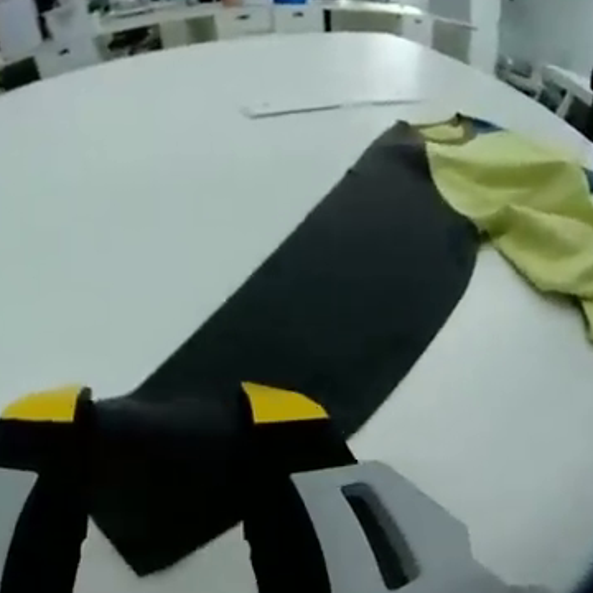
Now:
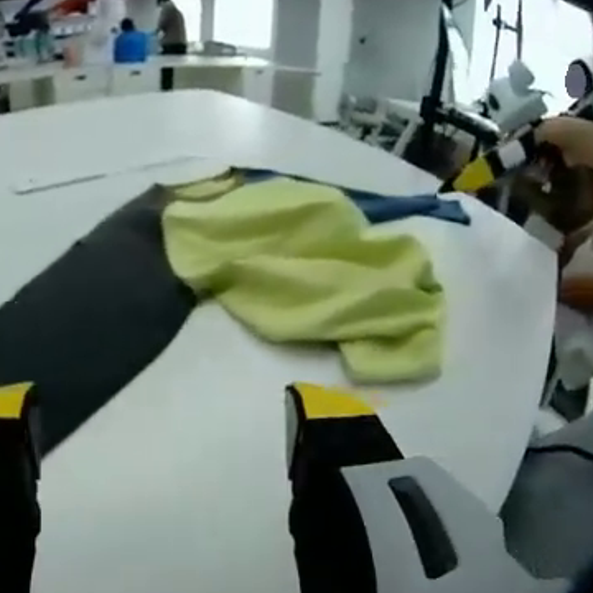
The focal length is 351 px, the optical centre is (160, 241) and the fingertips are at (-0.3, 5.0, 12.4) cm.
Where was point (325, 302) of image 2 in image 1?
[575, 259]
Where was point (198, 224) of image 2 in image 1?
[463, 166]
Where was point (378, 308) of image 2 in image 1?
out of view
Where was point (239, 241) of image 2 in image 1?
[500, 189]
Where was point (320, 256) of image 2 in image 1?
[567, 214]
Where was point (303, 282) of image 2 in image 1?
[561, 237]
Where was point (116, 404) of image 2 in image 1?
[442, 339]
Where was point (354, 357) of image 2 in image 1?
out of view
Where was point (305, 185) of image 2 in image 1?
[531, 142]
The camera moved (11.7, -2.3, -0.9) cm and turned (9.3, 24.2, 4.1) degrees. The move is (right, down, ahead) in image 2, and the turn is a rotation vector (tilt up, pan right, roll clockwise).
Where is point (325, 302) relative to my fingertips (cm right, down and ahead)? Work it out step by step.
In image 1: (575, 259)
Lens distortion: too large to triangulate
Estimated depth ≈ 23.6 cm
Right of the camera ≈ 12.2 cm
Down from the camera ≈ 4.5 cm
From the fingertips = (right, down, depth) − fingertips = (12.2, 4.5, 23.6) − (-0.3, 5.0, 12.4) = (12.5, -0.5, 11.2) cm
Between the fingers? no
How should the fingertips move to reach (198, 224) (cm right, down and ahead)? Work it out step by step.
In image 1: (463, 166)
Lens distortion: too large to triangulate
Estimated depth ≈ 32.8 cm
Right of the camera = (x − centre x) × depth / focal length = (198 − 160) × 32.8 / 351 = 3.6 cm
Down from the camera = (y − centre y) × depth / focal length = (224 − 241) × 32.8 / 351 = -1.6 cm
From the fingertips = (right, down, depth) − fingertips = (3.6, -1.6, 32.8) − (-0.3, 5.0, 12.4) = (3.9, -6.6, 20.4) cm
Between the fingers? no
